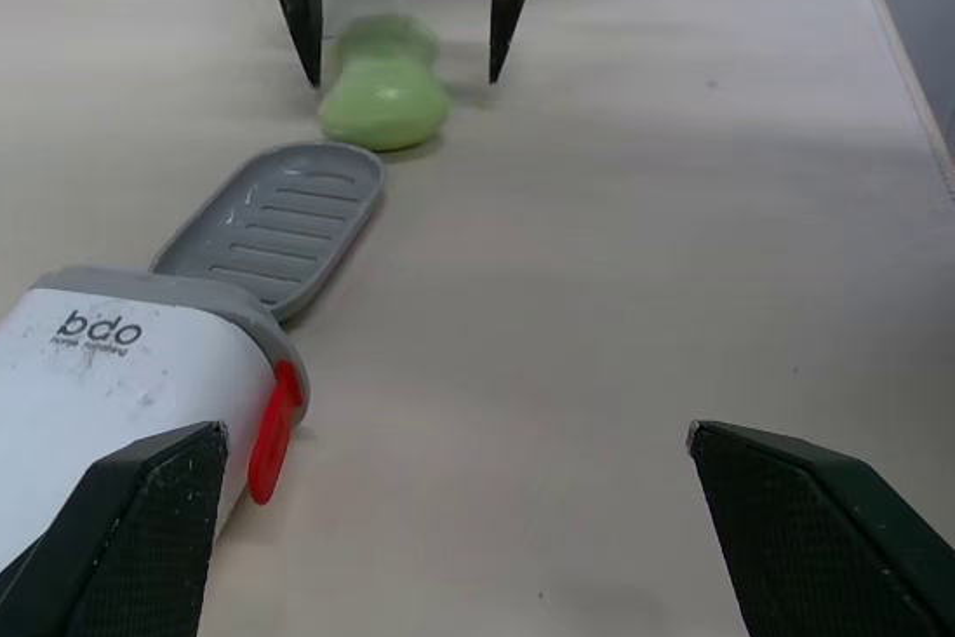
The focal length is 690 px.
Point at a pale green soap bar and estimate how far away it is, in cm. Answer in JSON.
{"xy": [388, 103], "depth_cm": 25.0}
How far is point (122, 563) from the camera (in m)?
0.066
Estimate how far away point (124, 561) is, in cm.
6.6
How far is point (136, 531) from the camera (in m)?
0.069
